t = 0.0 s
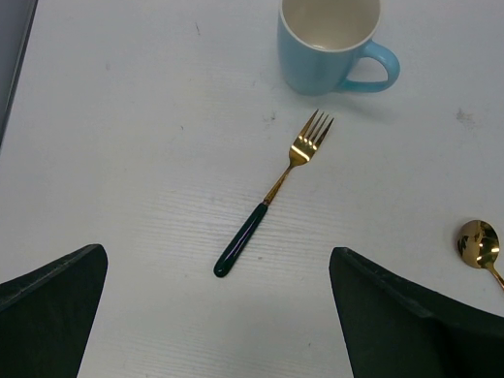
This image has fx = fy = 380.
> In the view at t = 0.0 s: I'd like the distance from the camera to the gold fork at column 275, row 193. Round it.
Roughly 38 centimetres
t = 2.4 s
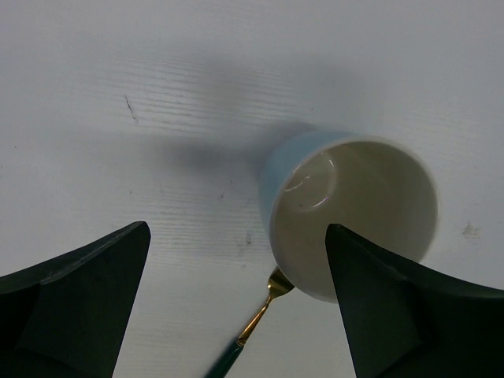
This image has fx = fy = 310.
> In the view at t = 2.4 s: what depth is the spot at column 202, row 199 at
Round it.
Roughly 23 centimetres
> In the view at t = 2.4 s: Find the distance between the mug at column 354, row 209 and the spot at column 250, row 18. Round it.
Roughly 15 centimetres
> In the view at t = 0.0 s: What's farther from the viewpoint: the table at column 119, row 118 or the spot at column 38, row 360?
The table at column 119, row 118
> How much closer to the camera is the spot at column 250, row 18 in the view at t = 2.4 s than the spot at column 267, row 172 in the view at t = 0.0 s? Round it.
18 centimetres
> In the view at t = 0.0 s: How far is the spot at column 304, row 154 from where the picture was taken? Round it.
Roughly 39 centimetres
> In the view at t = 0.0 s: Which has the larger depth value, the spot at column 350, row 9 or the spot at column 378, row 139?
The spot at column 378, row 139
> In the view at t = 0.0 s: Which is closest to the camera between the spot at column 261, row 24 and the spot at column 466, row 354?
The spot at column 466, row 354
